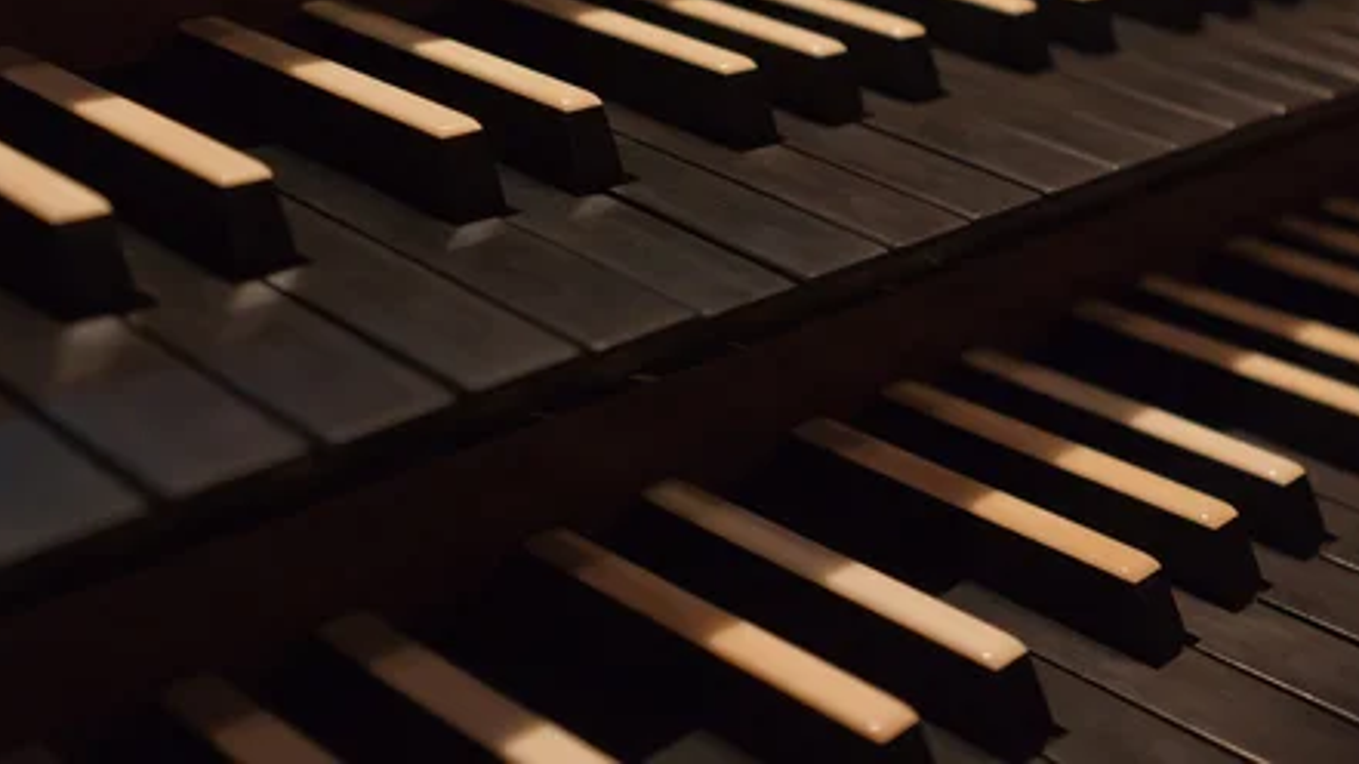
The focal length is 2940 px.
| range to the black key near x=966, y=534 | 46.2 centimetres. |
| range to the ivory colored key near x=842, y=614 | 42.8 centimetres. |
